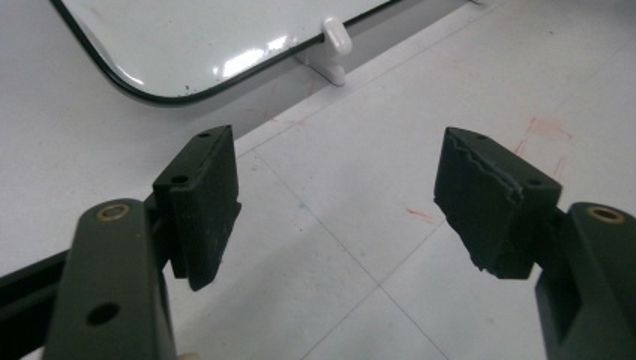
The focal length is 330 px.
| pixel (51, 140) camera range | 0.17m |
| pixel (51, 140) ↔ pixel (446, 24) distance | 0.27m |
| depth of pixel (233, 296) | 0.13m |
| pixel (456, 96) depth | 0.21m |
| true distance pixel (456, 96) to pixel (408, 219) | 0.10m |
